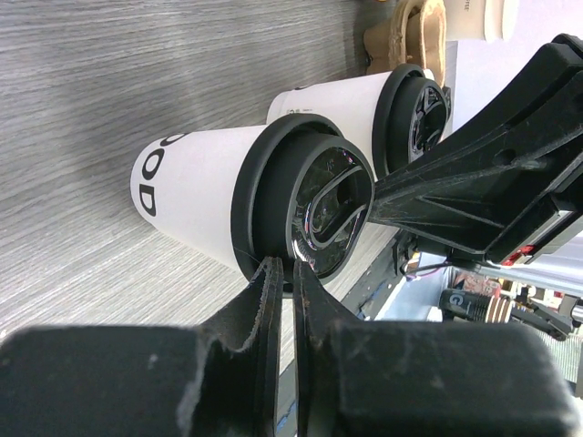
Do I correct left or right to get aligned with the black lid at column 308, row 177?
right
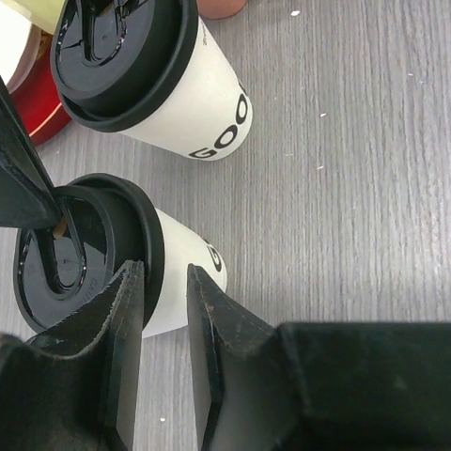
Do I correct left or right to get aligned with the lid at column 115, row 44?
left
